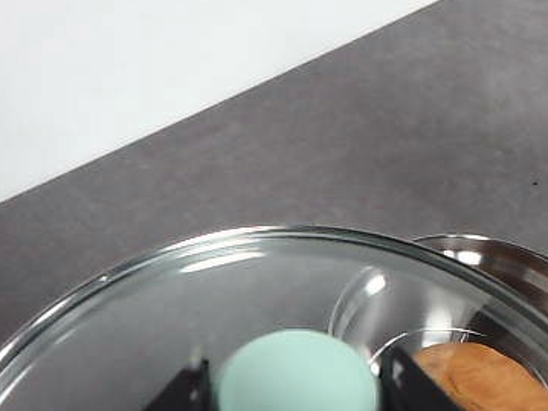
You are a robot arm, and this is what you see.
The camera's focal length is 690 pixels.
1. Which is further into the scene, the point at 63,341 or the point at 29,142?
The point at 29,142
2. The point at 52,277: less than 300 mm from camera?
No
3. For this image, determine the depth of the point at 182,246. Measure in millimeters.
About 201 mm
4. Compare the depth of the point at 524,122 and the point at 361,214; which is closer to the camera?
The point at 361,214
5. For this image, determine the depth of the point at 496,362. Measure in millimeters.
About 176 mm
